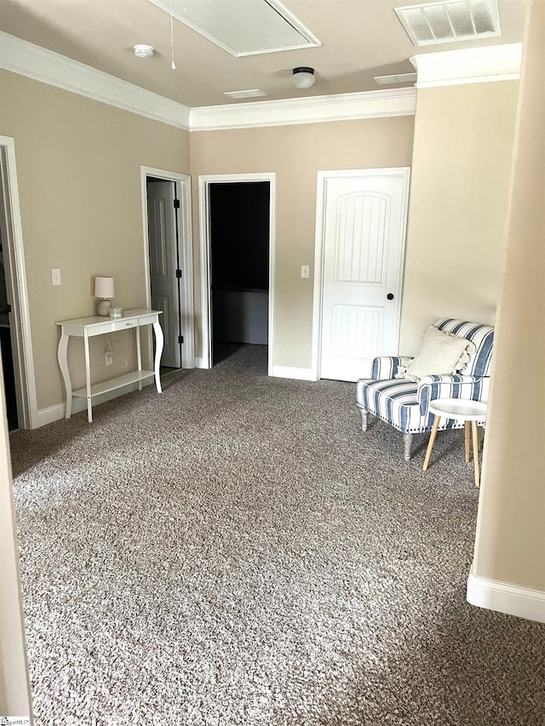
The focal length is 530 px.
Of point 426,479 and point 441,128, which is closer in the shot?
point 426,479

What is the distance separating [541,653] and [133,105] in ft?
16.0

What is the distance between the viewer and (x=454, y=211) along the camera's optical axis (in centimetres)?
412

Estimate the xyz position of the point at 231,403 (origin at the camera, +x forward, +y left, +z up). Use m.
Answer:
(4.73, 0.37, -0.36)

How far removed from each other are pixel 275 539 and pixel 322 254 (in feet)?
11.1

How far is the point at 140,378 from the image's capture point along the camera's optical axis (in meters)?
4.86

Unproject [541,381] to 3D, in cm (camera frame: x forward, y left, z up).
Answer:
(192, -97, -7)

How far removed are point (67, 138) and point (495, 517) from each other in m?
3.96

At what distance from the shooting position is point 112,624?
2.04m

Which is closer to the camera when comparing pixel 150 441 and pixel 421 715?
pixel 421 715

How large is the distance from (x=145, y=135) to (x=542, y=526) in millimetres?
4573

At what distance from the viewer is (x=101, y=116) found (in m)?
4.43

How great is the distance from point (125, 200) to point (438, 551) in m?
3.91

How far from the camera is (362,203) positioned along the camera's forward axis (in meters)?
5.11

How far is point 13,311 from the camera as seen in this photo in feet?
12.8

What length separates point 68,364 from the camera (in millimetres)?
4336

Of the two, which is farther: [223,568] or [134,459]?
[134,459]

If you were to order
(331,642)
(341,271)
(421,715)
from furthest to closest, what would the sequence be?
(341,271) > (331,642) > (421,715)

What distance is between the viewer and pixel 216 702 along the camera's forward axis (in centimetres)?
170

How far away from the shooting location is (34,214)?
12.8 feet

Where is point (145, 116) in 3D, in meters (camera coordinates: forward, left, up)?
(4.91, 1.17, 2.28)

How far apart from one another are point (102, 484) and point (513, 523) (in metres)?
2.25

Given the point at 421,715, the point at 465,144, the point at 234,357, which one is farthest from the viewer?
the point at 234,357
